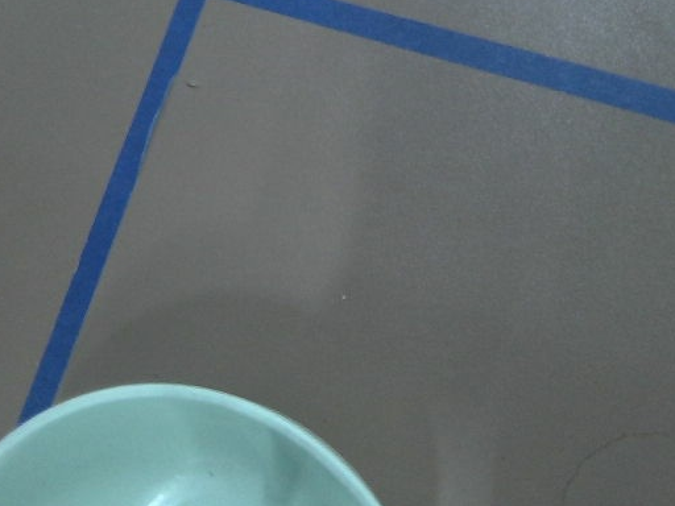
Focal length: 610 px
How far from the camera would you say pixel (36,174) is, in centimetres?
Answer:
22 cm
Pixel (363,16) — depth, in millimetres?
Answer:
209 mm
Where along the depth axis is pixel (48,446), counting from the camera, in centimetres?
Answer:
16 cm
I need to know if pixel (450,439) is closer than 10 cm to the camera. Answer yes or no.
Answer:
no
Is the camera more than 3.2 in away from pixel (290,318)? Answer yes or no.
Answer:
yes
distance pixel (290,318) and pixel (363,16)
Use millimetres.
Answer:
106 mm
